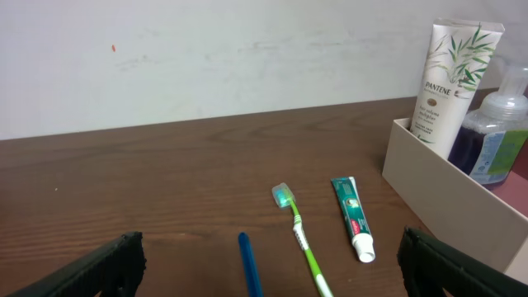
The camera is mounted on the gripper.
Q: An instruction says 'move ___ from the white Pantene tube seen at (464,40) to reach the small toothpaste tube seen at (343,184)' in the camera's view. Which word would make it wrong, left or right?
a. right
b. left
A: a. right
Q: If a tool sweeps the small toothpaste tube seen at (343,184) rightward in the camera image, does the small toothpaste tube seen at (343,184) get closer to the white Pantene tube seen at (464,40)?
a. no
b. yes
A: b. yes
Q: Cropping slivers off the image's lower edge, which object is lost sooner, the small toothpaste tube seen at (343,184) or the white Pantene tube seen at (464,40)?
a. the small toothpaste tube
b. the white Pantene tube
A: a. the small toothpaste tube
